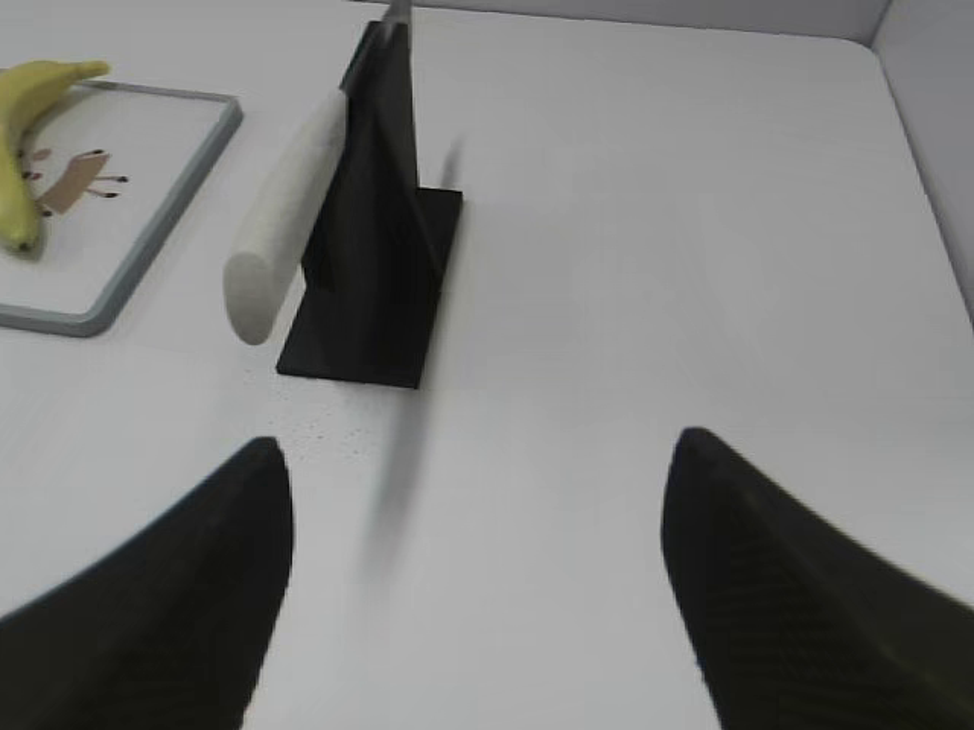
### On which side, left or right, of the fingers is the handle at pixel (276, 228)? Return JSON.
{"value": "left"}

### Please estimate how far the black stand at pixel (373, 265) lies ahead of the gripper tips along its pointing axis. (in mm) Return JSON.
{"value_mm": 269}

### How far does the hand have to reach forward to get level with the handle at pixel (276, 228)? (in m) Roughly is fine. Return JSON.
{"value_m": 0.16}

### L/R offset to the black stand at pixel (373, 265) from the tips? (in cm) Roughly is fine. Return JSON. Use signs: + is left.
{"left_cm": 5}

